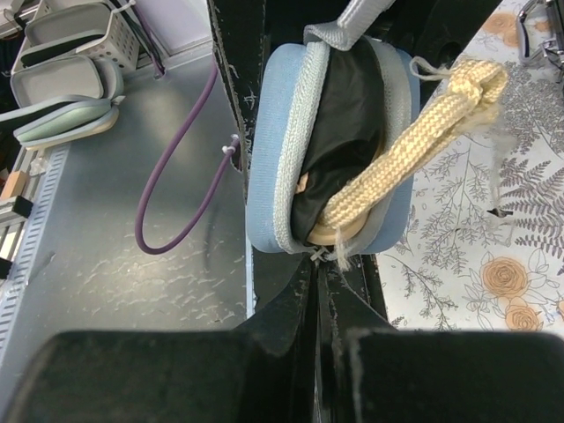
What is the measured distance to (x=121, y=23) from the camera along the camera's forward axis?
0.710 meters

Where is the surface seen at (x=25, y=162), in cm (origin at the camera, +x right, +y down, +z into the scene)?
(-46.8, -9.0, 74.6)

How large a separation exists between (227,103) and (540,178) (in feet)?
1.445

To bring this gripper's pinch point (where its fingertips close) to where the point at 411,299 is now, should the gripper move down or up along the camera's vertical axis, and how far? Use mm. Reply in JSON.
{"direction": "down", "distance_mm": 65}

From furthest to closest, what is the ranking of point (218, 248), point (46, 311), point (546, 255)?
point (46, 311) → point (218, 248) → point (546, 255)

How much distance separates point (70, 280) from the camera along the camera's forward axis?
539mm

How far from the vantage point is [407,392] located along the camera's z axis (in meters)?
0.029

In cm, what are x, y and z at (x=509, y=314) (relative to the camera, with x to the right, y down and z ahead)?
(20.2, 9.1, 31.7)

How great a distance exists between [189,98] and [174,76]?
0.081 m

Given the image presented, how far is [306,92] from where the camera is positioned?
0.331ft

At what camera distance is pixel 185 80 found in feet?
2.234

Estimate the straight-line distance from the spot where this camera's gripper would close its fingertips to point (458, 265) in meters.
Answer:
0.261

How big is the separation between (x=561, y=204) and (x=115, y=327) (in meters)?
0.506

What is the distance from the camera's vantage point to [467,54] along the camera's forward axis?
0.480 meters

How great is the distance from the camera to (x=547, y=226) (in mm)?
339

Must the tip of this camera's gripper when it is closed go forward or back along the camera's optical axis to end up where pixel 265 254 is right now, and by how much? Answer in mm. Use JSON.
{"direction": "forward", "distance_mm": 289}

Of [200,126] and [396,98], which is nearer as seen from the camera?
[396,98]

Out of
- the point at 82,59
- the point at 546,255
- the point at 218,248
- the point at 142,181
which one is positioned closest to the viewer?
the point at 546,255

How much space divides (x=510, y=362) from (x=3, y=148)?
2.942 metres

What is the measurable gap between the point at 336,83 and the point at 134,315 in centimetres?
44.3

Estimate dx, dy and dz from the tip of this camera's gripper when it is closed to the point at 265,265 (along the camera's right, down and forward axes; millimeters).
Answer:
(-32, 41, 283)

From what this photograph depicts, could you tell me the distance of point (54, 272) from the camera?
0.559 meters

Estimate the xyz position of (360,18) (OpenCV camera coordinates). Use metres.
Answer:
(0.019, -0.046, 0.089)

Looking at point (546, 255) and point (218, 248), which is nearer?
point (546, 255)

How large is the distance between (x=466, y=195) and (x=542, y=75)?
7.42 inches

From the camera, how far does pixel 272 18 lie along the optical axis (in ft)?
0.405

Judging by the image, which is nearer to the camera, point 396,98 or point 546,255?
point 396,98
